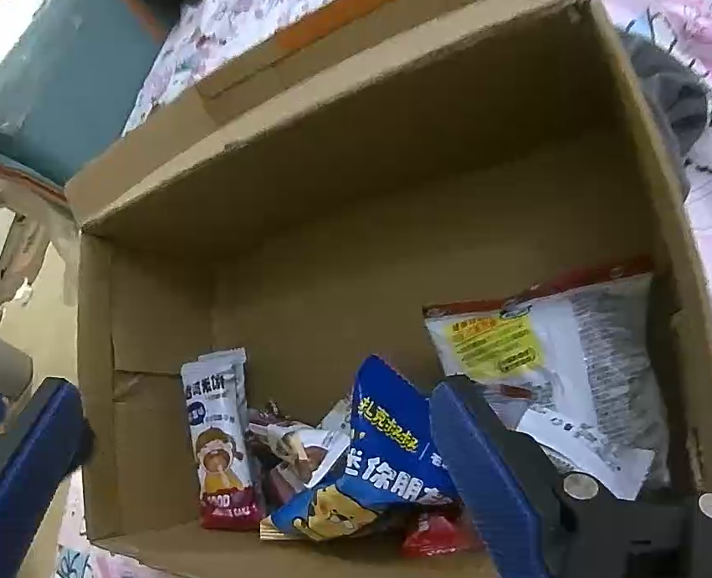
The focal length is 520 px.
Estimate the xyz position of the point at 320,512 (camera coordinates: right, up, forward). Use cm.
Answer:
(-1.1, -9.0, 19.5)

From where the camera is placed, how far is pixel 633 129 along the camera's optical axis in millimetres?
150

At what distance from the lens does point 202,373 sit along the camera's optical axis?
0.939 ft

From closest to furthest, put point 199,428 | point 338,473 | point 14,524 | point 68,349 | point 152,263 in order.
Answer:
point 14,524 < point 338,473 < point 199,428 < point 152,263 < point 68,349

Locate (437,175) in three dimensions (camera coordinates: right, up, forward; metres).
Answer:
(0.042, 0.057, 0.257)

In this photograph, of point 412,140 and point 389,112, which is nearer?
point 389,112

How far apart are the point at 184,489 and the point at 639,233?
28.2 cm

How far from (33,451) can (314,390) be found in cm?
21.2

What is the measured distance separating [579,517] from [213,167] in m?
0.200

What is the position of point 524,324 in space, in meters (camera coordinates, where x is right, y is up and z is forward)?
(0.068, -0.015, 0.201)

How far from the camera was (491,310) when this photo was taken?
210 millimetres

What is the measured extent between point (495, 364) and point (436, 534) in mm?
75

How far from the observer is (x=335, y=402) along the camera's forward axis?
27.8 centimetres

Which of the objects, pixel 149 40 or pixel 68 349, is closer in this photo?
pixel 149 40

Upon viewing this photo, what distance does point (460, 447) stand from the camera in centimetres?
10.2

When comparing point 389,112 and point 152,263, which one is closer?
point 389,112

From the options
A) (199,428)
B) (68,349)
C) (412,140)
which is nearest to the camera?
(412,140)

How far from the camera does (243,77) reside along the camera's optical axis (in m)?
0.369

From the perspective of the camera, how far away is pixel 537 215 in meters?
0.238

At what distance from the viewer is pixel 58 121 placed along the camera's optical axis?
538 millimetres

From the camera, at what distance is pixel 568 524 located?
7.6 centimetres

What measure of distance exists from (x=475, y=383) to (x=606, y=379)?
0.055m

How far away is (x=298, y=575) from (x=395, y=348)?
0.407 feet
